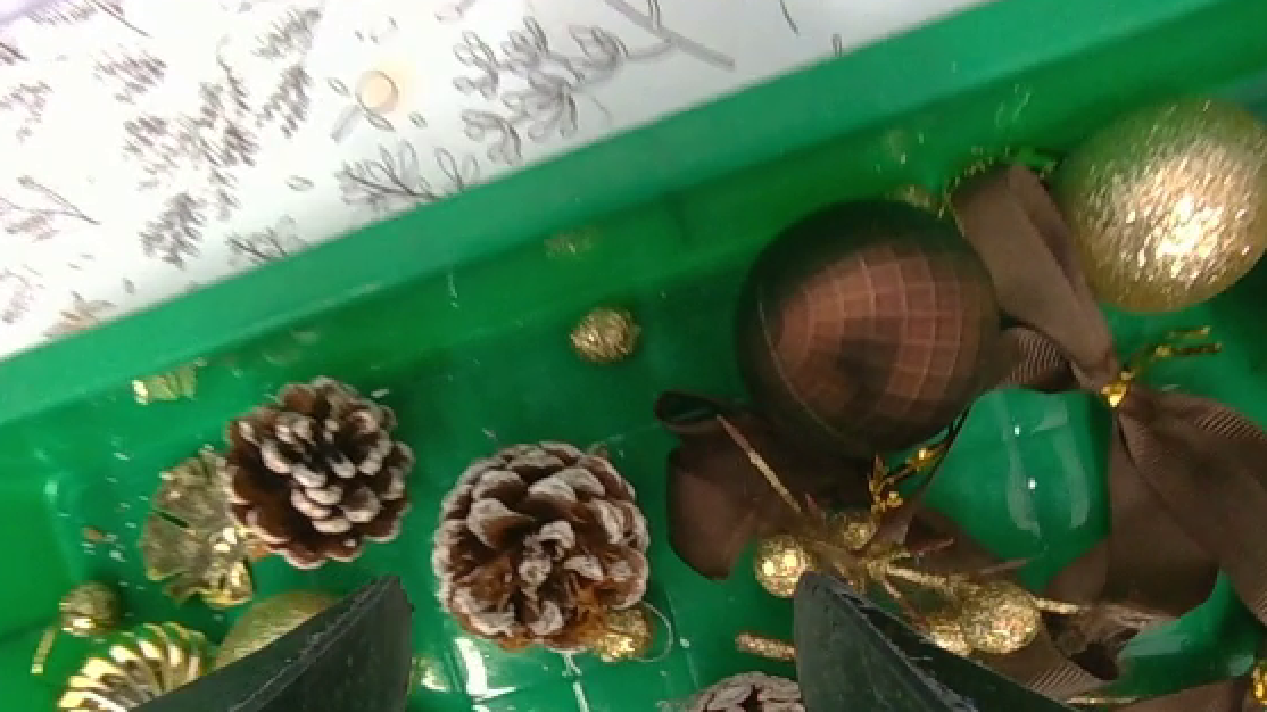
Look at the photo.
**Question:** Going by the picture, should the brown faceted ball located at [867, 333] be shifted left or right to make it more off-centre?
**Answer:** Right.

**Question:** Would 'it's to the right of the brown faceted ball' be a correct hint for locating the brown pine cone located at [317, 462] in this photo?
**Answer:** No.

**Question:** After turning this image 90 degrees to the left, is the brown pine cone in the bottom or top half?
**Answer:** Bottom.

